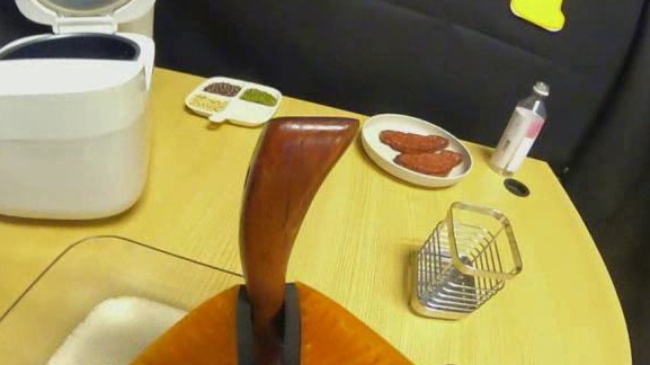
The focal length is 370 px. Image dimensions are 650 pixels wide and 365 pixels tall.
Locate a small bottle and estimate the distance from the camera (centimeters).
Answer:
(518, 128), 56.1 centimeters

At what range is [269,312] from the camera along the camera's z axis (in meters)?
0.12

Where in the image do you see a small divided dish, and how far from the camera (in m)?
(232, 100), 0.617 m

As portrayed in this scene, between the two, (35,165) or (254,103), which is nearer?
(35,165)

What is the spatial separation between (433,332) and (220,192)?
0.30 m

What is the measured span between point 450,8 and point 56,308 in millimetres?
846

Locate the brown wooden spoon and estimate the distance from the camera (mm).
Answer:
(281, 198), 101 mm

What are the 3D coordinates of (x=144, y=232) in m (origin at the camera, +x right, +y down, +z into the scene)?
(-0.185, 0.066, 0.344)

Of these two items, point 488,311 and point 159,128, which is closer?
point 488,311

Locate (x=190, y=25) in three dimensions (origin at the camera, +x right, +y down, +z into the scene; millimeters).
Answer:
(-297, -400, 702)

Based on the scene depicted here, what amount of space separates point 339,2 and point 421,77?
0.26 metres

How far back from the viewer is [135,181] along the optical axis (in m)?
0.32

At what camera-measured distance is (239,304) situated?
12.2cm

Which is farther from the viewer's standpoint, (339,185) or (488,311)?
(339,185)

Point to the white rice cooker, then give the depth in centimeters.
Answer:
(44, 136), 22.5 centimeters

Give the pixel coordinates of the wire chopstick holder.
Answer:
[464,260]

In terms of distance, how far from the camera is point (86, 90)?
219 millimetres

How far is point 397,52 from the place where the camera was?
28.50 inches

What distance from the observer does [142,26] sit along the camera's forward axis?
1.802ft

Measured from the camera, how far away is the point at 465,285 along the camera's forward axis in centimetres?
32.1

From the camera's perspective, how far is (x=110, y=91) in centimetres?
23.6

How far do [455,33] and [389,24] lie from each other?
151 millimetres
